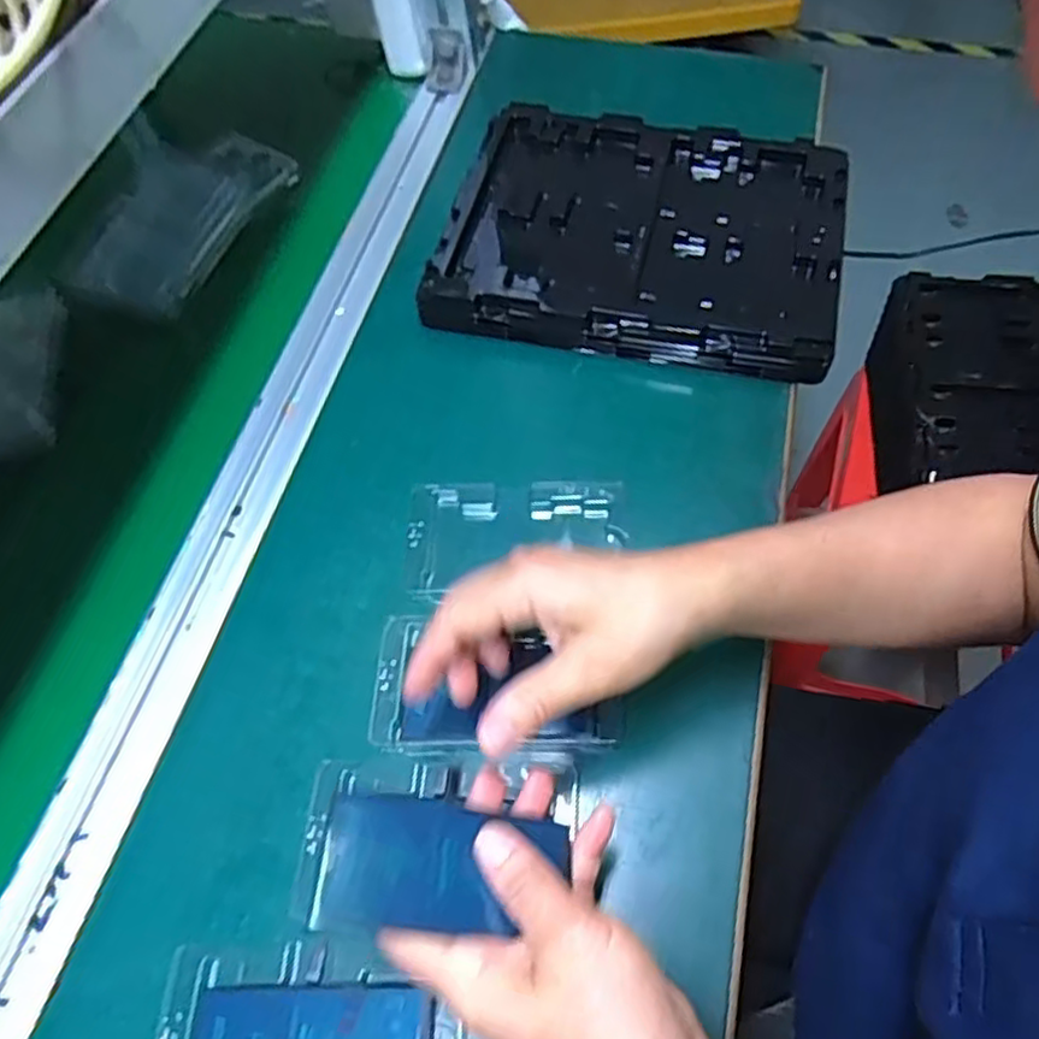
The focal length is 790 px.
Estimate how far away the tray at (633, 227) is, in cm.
57.0
